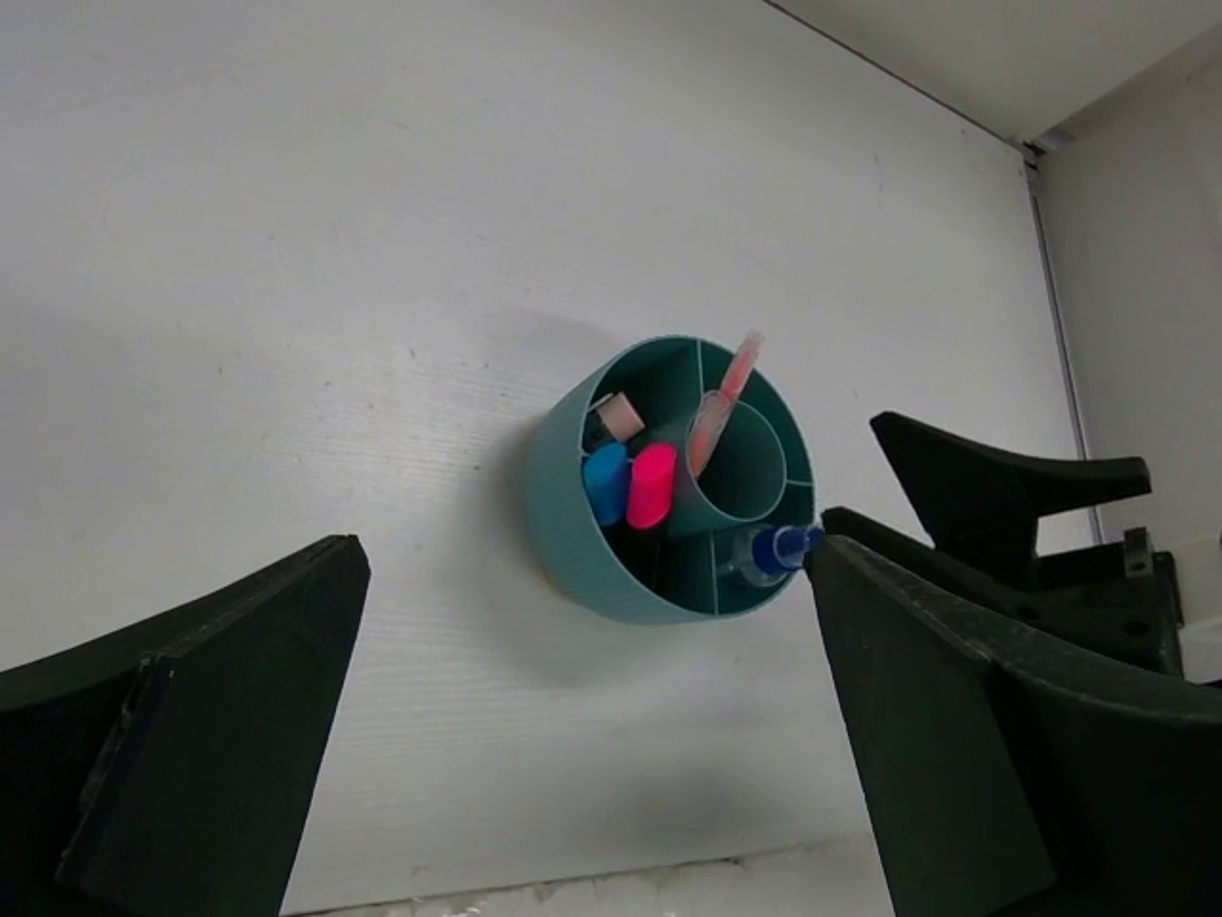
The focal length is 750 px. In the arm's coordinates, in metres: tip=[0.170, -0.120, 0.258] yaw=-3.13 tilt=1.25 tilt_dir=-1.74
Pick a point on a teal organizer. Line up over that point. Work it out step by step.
Teal organizer: pixel (757, 478)
Going straight down, the gripper lands at: (348, 647)
Error right in the image ≈ 0.175 m
Error up in the image ≈ 0.084 m
Image right, in the arm's axes = (cos(yaw), sin(yaw)) = (cos(-3.13), sin(-3.13)) = (-1.000, -0.012)
Image up, in the arm's axes = (-sin(yaw), cos(yaw)) = (0.012, -1.000)
Move = error right * image right + error up * image up = 0.175 * (-1.000, -0.012) + 0.084 * (0.012, -1.000) = (-0.174, -0.086) m
New position = tip + move = (0.170, -0.120) + (-0.174, -0.086) = (-0.004, -0.206) m
Length of the move = sqrt((-0.174)^2 + (-0.086)^2) = 0.194 m
Lined up to begin with (within 0.02 m)? 0.194 >= 0.02, so no
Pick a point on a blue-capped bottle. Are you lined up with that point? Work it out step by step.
Blue-capped bottle: pixel (766, 553)
Going straight down, the gripper lands at: (348, 647)
Error right in the image ≈ 0.174 m
Error up in the image ≈ 0.044 m
Image right, in the arm's axes = (cos(yaw), sin(yaw)) = (cos(-3.13), sin(-3.13)) = (-1.000, -0.012)
Image up, in the arm's axes = (-sin(yaw), cos(yaw)) = (0.012, -1.000)
Move = error right * image right + error up * image up = 0.174 * (-1.000, -0.012) + 0.044 * (0.012, -1.000) = (-0.173, -0.046) m
New position = tip + move = (0.170, -0.120) + (-0.173, -0.046) = (-0.003, -0.166) m
Length of the move = sqrt((-0.173)^2 + (-0.046)^2) = 0.179 m
Lined up (within 0.02 m)? 0.179 >= 0.02, so no
